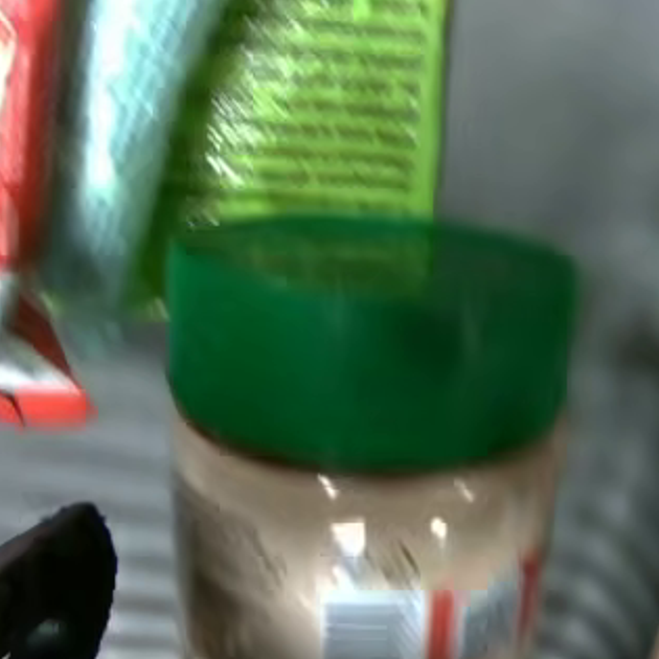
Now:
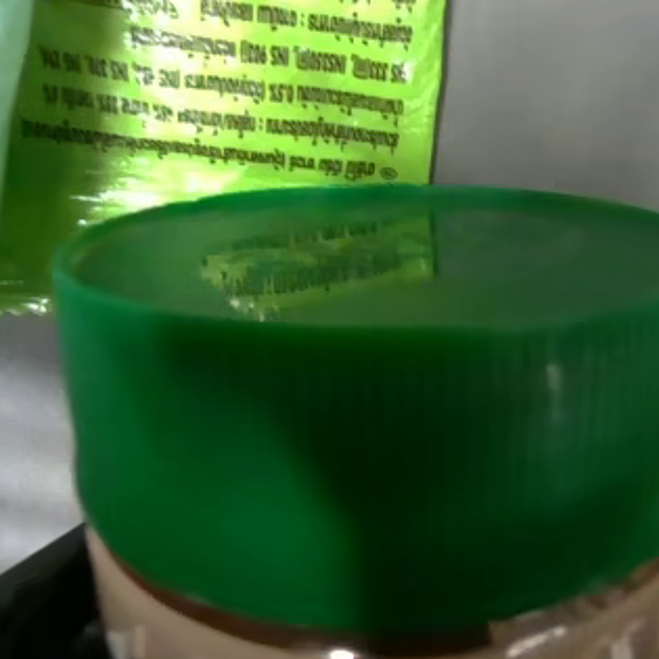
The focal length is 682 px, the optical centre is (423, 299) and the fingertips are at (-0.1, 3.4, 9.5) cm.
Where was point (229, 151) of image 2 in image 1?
[291, 195]
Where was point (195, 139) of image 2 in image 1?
[268, 189]
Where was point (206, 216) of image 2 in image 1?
[271, 231]
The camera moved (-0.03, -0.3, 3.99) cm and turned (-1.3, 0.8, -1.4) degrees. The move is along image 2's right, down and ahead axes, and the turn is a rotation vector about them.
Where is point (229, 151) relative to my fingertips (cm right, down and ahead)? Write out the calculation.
Same point in image 1: (291, 195)
Lens distortion: small
With the camera's turn undone = (291, 195) rotated by (1.3, -0.8, 1.4) degrees = (283, 175)
Disparity in x = 283 − 229 = 54 px
Pixels from centre = 283 − 423 = -140 px
Depth = (focal length × move right − pixels from centre × move ahead) ÷ disparity = (682 × (-0.03) − (-140) × 3.99) ÷ 54 = (-20.46 − (-558.6)) ÷ 54 = 538.14 ÷ 54 = 10.0 cm
Right of the camera = (x − centre x) × depth ÷ focal length = (229 − 423) × 10.0 ÷ 682 = -2.8 cm
Down from the camera = (y − centre y) × depth ÷ focal length = (151 − 299) × 10.0 ÷ 682 = -2.2 cm
From the fingertips = (right, down, depth) − fingertips = (-2.8, -2.2, 10.0) − (-0.1, 3.4, 9.5) = (-2.7, -5.6, 0.5) cm
Between the fingers? no
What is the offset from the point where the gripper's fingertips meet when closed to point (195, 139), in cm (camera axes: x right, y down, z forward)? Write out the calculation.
Same point in image 1: (268, 189)
Lens distortion: small
With the camera's turn undone = (268, 189) rotated by (1.3, -0.8, 1.4) degrees = (260, 169)
Disparity in x = 260 − 195 = 65 px
Pixels from centre = 260 − 423 = -163 px
Depth = (focal length × move right − pixels from centre × move ahead) ÷ disparity = (682 × (-0.03) − (-163) × 3.99) ÷ 65 = (-20.46 − (-650.37)) ÷ 65 = 629.91 ÷ 65 = 9.7 cm
Right of the camera = (x − centre x) × depth ÷ focal length = (195 − 423) × 9.7 ÷ 682 = -3.2 cm
Down from the camera = (y − centre y) × depth ÷ focal length = (139 − 299) × 9.7 ÷ 682 = -2.3 cm
From the fingertips = (right, down, depth) − fingertips = (-3.2, -2.3, 9.7) − (-0.1, 3.4, 9.5) = (-3.1, -5.7, 0.2) cm
Between the fingers? no
